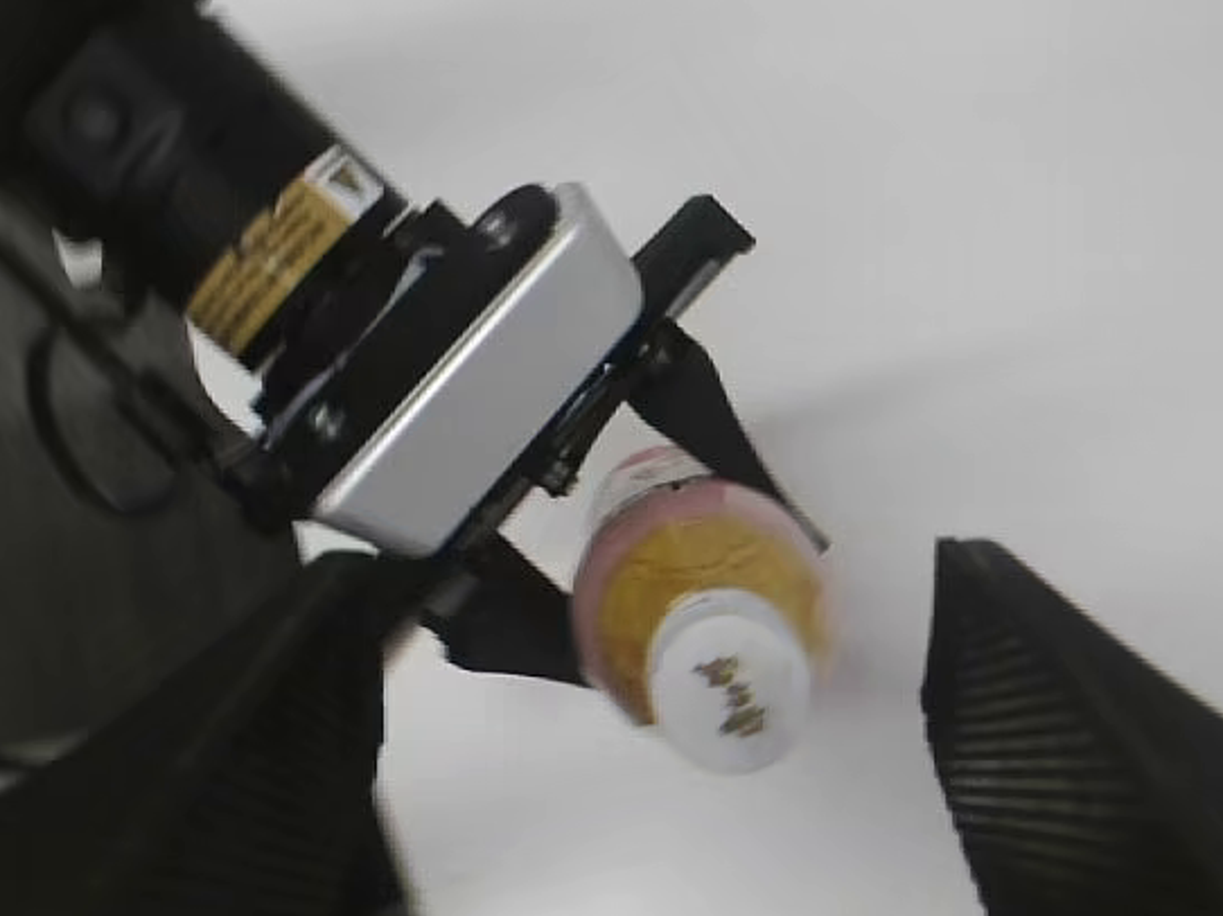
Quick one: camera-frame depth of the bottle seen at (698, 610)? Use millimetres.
around 204 millimetres
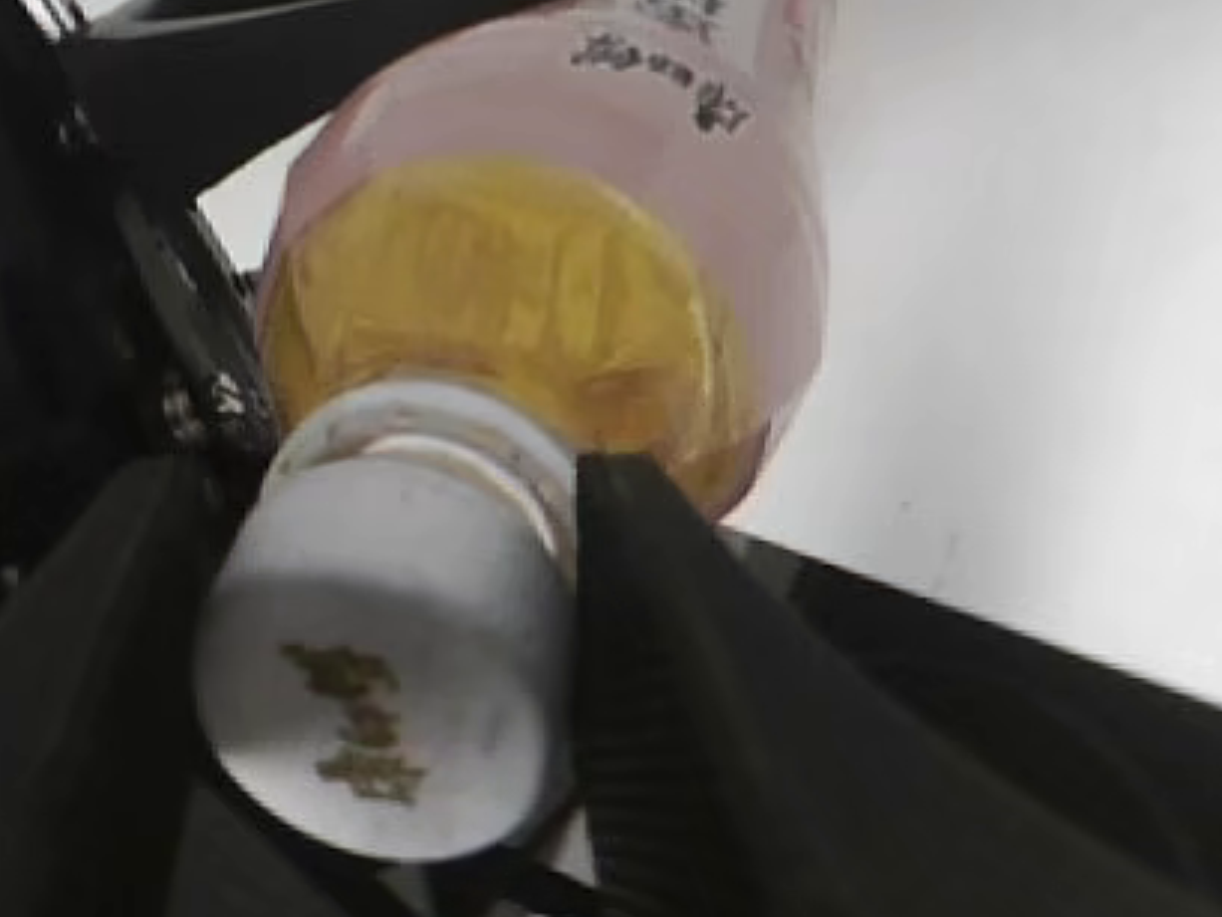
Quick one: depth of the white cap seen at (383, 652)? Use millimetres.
around 105 millimetres
